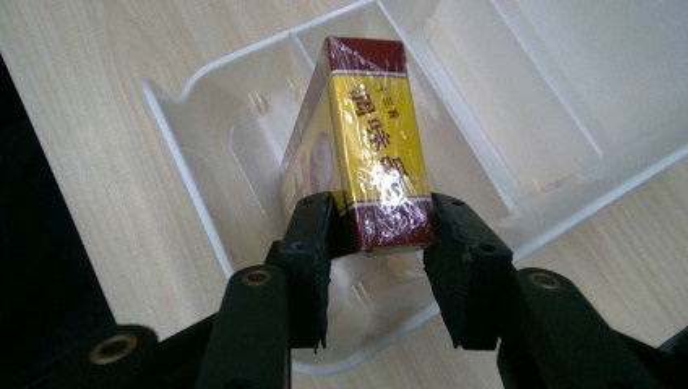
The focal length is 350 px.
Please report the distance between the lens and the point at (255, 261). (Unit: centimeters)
Estimated at 20.1 centimeters.
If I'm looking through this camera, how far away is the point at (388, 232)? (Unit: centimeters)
Somewhere near 8.4 centimeters.
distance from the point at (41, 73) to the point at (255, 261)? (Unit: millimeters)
Straight line: 176 millimeters.
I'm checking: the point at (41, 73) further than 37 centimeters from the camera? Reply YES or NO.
NO
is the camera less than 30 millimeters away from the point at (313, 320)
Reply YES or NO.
NO
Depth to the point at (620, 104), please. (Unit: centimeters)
Approximately 21.1 centimeters.
